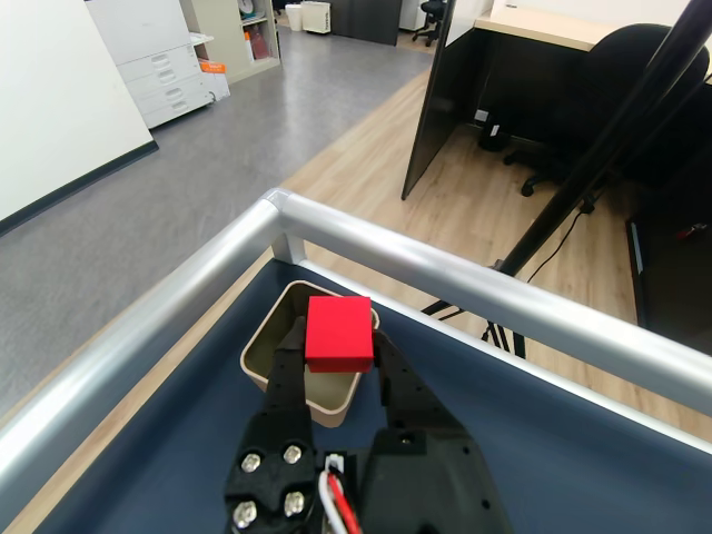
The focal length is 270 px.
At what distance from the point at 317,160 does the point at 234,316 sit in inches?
72.73

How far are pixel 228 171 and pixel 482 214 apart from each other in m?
1.641

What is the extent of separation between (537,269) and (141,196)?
2230 millimetres

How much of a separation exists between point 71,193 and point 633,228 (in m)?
3.301

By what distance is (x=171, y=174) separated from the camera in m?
1.796

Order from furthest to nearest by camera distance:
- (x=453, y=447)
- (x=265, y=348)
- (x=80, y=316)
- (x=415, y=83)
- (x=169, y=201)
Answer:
(x=415, y=83) > (x=169, y=201) > (x=80, y=316) > (x=265, y=348) > (x=453, y=447)

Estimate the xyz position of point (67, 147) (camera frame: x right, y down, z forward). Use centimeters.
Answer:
(-160.9, -68.5, 153.3)

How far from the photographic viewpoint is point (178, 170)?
182.3cm

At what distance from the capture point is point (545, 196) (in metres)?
1.734

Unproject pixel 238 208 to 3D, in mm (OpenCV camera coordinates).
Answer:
(-645, -342, 1605)

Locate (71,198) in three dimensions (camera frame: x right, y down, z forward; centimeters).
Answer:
(-166.8, -41.3, 162.5)

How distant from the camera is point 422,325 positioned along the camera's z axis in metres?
0.290

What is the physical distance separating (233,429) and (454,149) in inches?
90.47

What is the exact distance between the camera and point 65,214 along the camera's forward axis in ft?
5.056

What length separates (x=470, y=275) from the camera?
21.1 centimetres

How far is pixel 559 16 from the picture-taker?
1.494 meters

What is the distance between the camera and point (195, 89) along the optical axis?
222.2 cm

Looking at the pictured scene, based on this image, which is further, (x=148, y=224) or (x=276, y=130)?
(x=276, y=130)

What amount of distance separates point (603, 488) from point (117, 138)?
8.108ft

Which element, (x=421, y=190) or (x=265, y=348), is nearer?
(x=265, y=348)

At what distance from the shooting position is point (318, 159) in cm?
195.8

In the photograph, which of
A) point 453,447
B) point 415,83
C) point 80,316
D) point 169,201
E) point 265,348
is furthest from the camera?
point 415,83

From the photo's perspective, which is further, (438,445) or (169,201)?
(169,201)
